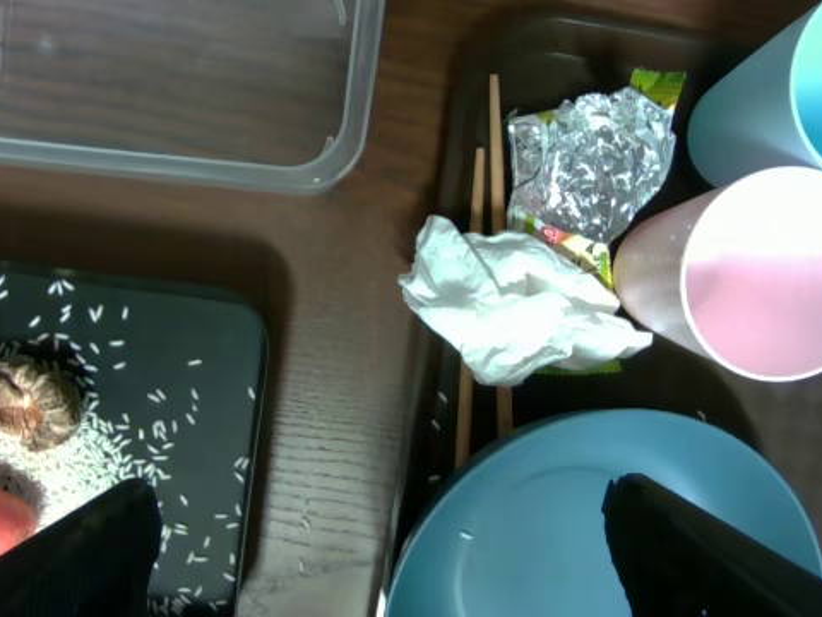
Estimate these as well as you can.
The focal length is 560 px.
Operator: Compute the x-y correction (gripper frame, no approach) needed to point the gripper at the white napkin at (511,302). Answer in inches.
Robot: Aligning the claw with the white napkin at (511,302) in the tool frame takes 2.2 in to the right and 1.3 in down.
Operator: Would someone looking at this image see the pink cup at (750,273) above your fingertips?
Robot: Yes.
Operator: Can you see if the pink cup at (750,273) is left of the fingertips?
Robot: no
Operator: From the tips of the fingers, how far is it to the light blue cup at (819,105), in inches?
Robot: Looks like 11.1 in.
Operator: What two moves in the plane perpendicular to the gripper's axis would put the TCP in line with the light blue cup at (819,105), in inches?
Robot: Move the gripper 7.8 in to the right and 1.8 in up.
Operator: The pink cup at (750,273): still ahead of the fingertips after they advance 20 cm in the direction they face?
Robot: no
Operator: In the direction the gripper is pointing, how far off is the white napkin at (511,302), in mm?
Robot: Approx. 151 mm.
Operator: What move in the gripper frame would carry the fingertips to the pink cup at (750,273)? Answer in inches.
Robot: The hand-frame displacement from the fingertips to the pink cup at (750,273) is 6.4 in to the right, 0.8 in down and 6.1 in forward.
